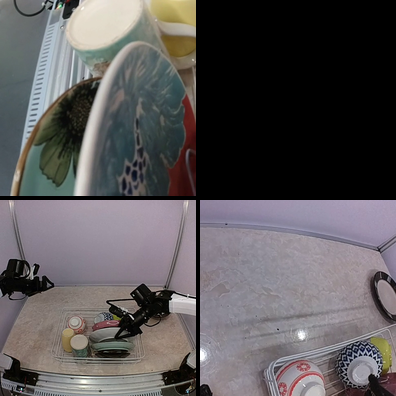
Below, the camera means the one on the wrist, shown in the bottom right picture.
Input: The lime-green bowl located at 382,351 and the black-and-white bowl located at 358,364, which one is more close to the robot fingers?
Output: The black-and-white bowl.
